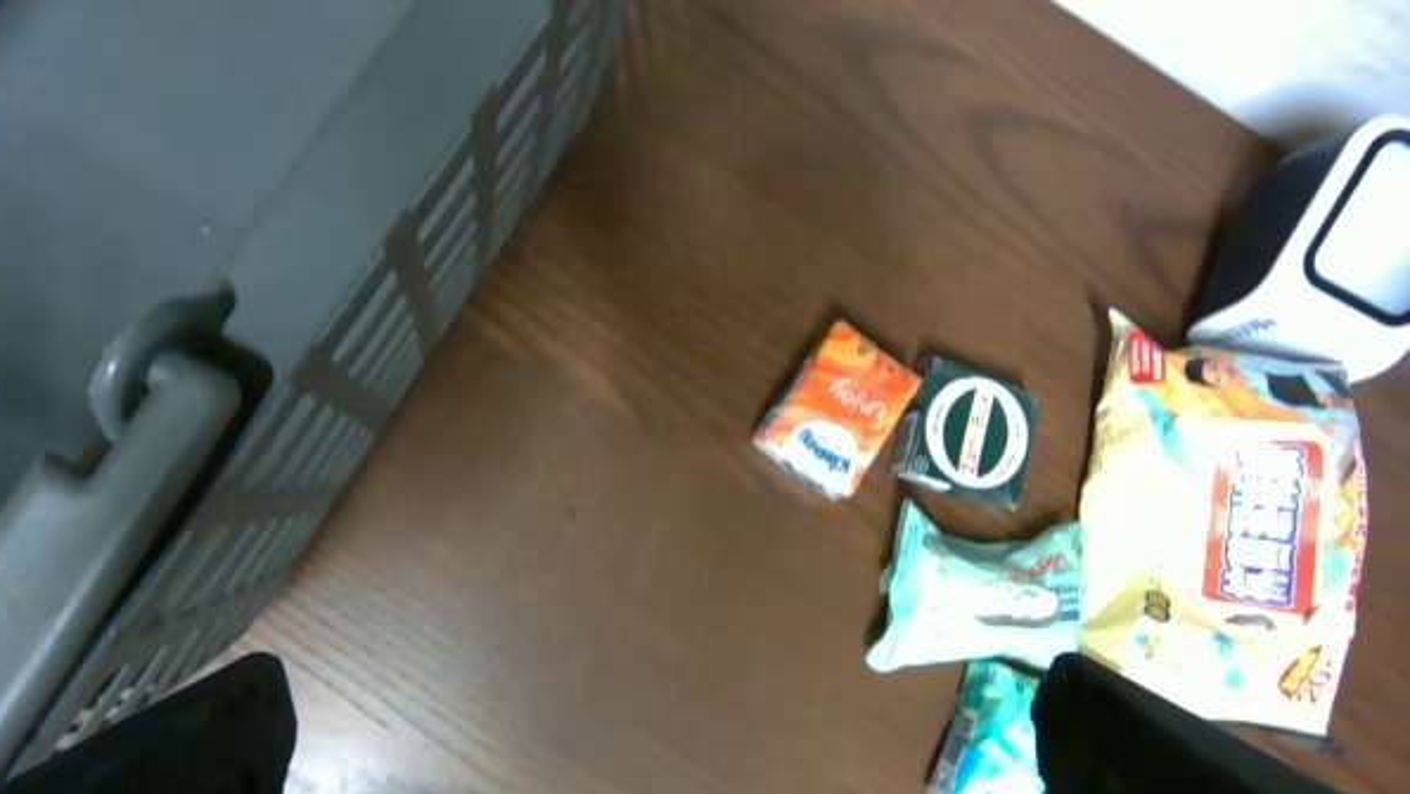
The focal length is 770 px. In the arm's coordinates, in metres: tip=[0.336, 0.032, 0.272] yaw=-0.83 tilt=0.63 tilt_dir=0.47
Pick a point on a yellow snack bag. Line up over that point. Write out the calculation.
Yellow snack bag: at (1223, 510)
Where the gripper would land: (542, 585)
Gap right in the picture ≈ 0.330 m
Gap up in the picture ≈ 0.037 m
Picture right, in the arm's axes = (cos(yaw), sin(yaw)) = (cos(-0.83), sin(-0.83)) = (0.675, -0.738)
Picture up, in the arm's axes = (-sin(yaw), cos(yaw)) = (0.738, 0.675)
Move = gap right × picture right + gap up × picture up = 0.330 × (0.675, -0.738) + 0.037 × (0.738, 0.675) = (0.250, -0.219) m
New position = tip + move = (0.336, 0.032) + (0.250, -0.219) = (0.586, -0.187) m
Length of the move = √(0.250² + (-0.219)²) = 0.332 m
Lined up already (within 0.02 m)? 0.332 ≥ 0.02, so no
